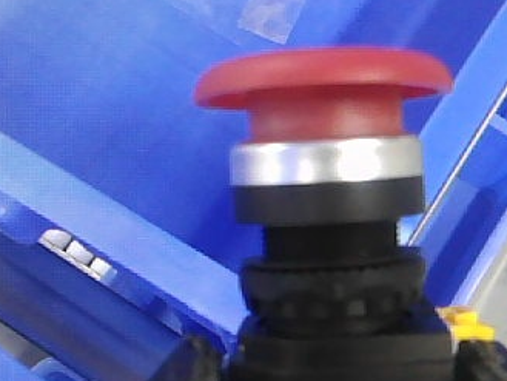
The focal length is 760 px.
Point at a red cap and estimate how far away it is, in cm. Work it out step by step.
Position in the image: (345, 91)
Edges: (196, 99), (450, 88)
Span in the image = √((450 − 196)² + (99 − 88)²) = 254 px
True span ≈ 3.9 cm
Depth = focal length × true span / span in the image = 760 × 3.9 / 254 = 11.7 cm
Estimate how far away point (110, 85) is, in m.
0.418
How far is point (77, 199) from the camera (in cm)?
22.9
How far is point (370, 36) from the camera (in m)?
0.444
